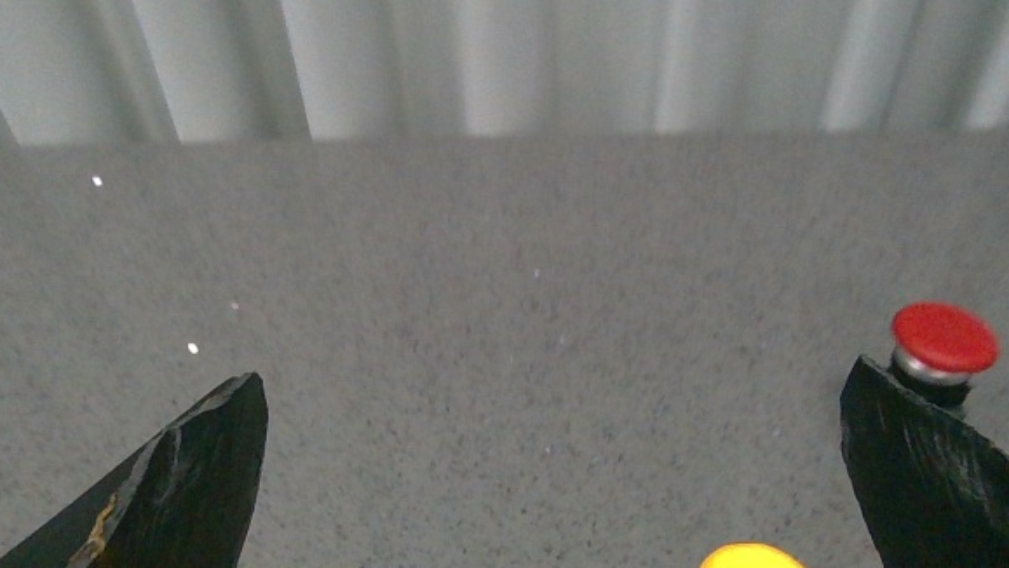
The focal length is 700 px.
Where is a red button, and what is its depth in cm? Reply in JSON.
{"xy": [943, 337], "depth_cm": 28.0}
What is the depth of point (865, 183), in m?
0.51
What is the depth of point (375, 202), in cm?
53.4
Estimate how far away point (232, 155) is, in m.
0.61
